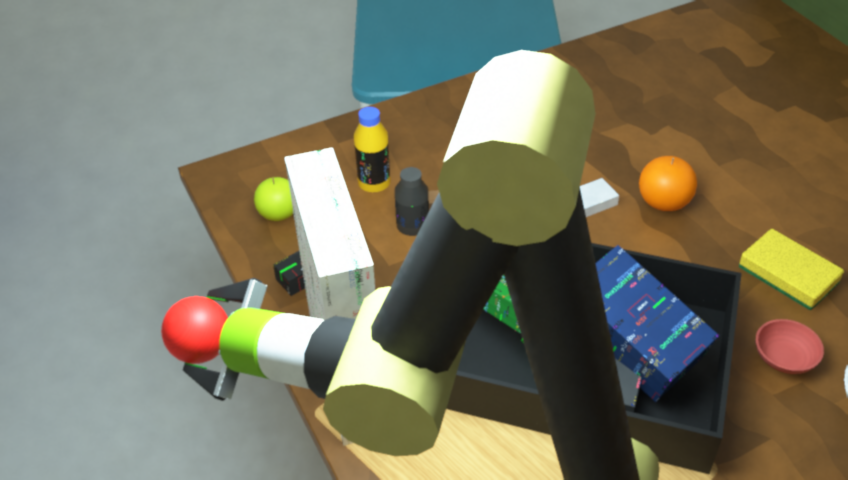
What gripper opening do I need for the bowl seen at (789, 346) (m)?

0.08

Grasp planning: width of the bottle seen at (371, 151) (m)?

0.05

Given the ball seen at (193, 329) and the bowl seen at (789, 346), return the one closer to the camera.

ball

